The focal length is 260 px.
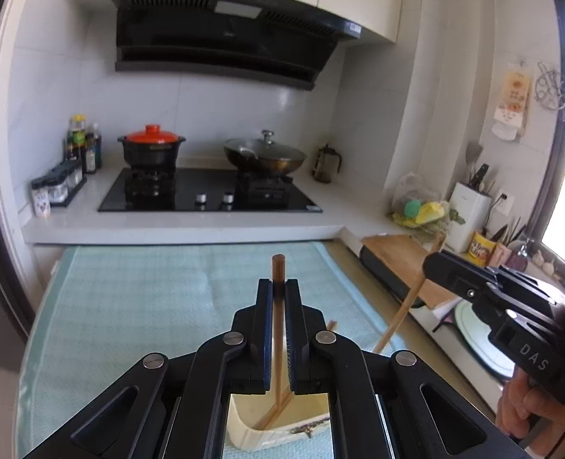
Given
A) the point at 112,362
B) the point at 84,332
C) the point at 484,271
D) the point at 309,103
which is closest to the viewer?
the point at 484,271

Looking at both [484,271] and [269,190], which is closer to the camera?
[484,271]

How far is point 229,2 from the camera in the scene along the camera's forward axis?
575mm

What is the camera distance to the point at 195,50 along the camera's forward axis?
771mm

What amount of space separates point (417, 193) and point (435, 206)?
0.114 m

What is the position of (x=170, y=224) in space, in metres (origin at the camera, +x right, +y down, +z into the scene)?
(-0.300, -0.013, 0.649)

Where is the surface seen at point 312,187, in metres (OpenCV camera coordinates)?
(0.137, -0.193, 1.162)

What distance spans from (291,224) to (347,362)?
28.73 inches

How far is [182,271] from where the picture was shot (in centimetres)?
58.1

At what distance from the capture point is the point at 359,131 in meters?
1.069

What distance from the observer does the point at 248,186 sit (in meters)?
0.920

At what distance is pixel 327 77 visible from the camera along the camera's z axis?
3.706 feet

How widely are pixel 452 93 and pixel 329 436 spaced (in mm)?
1147

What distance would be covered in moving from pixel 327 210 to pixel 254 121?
0.560 m

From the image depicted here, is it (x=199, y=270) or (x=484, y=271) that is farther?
(x=199, y=270)

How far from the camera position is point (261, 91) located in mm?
1067

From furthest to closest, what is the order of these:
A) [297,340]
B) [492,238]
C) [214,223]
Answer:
[492,238] > [214,223] > [297,340]

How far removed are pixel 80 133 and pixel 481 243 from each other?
5.237ft

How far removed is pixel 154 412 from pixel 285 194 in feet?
3.079

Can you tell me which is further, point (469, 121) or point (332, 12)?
point (469, 121)

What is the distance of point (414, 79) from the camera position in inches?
30.04

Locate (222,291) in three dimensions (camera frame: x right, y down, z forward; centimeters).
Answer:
(-13.5, 14.1, 56.2)

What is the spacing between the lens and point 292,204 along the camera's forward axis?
93.1cm
